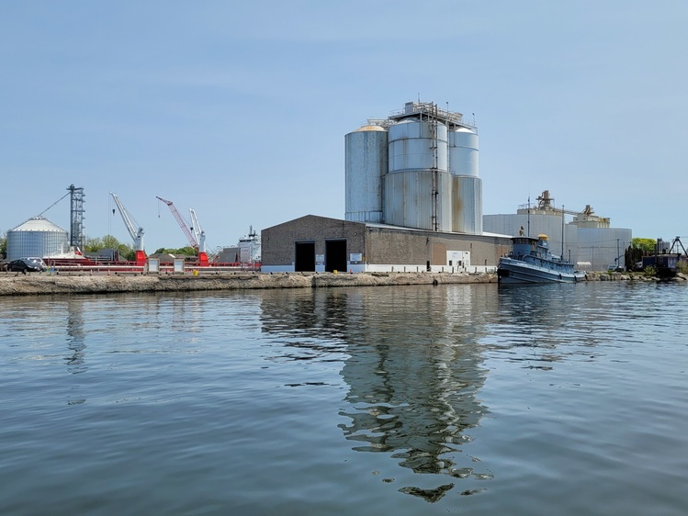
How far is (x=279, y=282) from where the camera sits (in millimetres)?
53016

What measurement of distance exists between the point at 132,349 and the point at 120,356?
50.5 inches

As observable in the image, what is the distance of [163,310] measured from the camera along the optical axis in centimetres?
2830

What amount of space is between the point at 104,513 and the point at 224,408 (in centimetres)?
393

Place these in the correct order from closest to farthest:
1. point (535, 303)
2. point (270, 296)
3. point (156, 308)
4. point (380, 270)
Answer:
point (156, 308)
point (535, 303)
point (270, 296)
point (380, 270)

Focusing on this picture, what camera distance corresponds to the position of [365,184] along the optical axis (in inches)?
3095

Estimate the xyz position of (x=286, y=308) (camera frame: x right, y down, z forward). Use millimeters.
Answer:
(-2845, 2502, 30007)

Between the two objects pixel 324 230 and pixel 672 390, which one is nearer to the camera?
pixel 672 390

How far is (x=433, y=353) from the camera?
46.6ft

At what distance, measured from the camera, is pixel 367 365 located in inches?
498

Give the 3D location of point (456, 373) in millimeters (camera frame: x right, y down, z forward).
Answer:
(2139, 2201, 11721)

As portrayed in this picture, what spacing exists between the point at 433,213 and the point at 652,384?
64.7 m

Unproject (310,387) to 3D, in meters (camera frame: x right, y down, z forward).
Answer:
(-0.59, 2.22, 10.52)

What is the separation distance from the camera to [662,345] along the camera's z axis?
1651cm

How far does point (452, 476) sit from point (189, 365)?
809 cm

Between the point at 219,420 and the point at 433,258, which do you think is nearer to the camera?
the point at 219,420

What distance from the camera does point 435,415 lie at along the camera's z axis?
27.9ft

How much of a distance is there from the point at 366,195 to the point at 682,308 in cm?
5057

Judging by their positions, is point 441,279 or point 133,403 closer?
point 133,403

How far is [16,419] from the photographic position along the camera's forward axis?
8270 mm

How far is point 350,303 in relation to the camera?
33.9 m

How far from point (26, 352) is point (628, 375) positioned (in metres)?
13.5

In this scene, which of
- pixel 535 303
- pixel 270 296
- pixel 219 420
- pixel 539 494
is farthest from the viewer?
pixel 270 296
